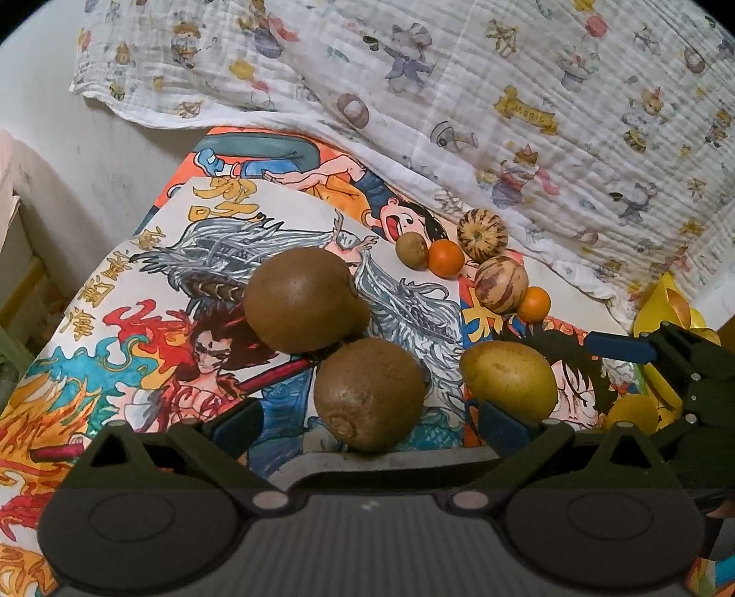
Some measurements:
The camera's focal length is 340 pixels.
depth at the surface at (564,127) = 26.2 cm
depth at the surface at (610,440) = 7.1 cm
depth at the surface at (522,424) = 10.3 cm
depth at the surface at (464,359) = 22.3 cm
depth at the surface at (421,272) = 29.1 cm
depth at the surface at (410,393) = 16.9 cm
